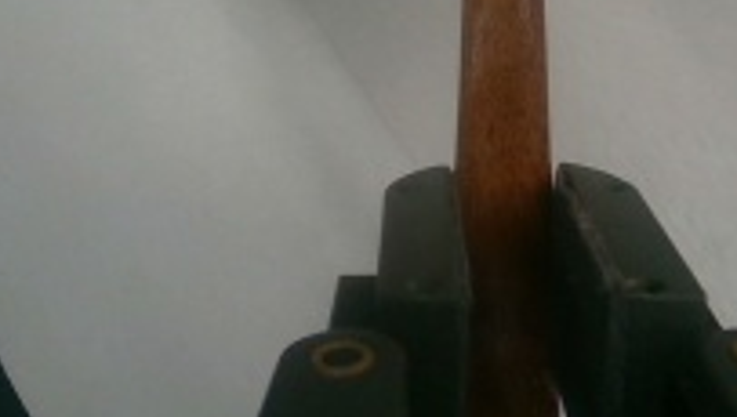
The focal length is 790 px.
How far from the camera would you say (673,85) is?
0.605 ft

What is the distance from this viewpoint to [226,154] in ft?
0.648

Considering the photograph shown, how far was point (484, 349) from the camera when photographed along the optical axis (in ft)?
0.308

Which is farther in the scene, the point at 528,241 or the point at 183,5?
the point at 183,5

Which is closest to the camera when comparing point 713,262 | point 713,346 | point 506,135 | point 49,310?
point 713,346

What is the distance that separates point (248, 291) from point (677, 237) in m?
0.102

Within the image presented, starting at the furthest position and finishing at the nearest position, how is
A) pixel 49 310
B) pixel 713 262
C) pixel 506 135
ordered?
1. pixel 49 310
2. pixel 713 262
3. pixel 506 135

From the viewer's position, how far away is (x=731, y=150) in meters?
0.180

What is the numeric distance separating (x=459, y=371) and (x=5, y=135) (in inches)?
6.62

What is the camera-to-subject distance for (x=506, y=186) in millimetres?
94

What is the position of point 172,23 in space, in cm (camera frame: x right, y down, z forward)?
(-4.9, -4.7, 20.5)

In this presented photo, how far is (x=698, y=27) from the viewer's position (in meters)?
0.185

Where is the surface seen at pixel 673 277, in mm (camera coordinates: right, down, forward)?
(30, 7, 75)

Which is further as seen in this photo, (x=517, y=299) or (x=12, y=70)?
(x=12, y=70)

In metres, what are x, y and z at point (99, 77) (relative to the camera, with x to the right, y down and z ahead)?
(-0.067, -0.033, 0.205)

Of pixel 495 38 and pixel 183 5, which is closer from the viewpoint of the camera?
pixel 495 38

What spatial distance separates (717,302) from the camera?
175 mm

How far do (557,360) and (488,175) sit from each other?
2.3 centimetres

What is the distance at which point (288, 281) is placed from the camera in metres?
0.190

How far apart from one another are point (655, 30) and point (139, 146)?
130 mm

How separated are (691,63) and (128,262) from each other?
145 millimetres

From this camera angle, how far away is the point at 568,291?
0.284 ft

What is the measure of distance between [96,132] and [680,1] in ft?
0.488
